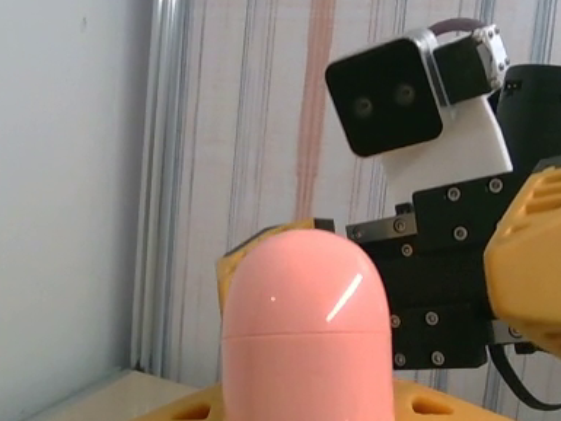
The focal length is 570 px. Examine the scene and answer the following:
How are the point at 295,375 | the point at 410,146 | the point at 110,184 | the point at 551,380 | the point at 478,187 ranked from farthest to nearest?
the point at 110,184
the point at 551,380
the point at 410,146
the point at 478,187
the point at 295,375

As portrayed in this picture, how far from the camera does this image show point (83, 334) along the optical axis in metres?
0.93

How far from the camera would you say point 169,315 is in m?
0.95

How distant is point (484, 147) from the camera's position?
216 mm

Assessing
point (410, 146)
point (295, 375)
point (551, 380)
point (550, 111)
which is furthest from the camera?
point (551, 380)

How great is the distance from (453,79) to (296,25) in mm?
662

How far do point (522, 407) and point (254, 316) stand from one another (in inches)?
31.06

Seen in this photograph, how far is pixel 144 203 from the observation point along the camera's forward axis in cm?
93.3

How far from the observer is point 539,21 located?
2.308 ft

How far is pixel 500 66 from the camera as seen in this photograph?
21.5 cm

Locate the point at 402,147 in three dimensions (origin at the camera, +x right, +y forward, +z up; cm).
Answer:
(4.9, 22.3, 2.5)

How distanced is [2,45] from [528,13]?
663 mm

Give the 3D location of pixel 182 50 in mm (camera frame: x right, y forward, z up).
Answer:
(-155, 906, 255)

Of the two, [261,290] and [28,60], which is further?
[28,60]

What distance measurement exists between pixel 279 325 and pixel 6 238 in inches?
31.04

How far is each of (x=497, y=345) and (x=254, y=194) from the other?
26.84 inches

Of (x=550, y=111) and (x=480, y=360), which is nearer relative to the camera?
(x=480, y=360)

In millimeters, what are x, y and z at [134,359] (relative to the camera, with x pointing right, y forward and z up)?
(-245, 970, -250)

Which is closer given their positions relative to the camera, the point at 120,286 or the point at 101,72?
the point at 101,72

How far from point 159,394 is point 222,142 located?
1.271 ft

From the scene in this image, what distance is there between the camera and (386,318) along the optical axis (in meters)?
0.07

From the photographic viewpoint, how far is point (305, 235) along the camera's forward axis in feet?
0.24

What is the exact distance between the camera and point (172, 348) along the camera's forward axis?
955 millimetres
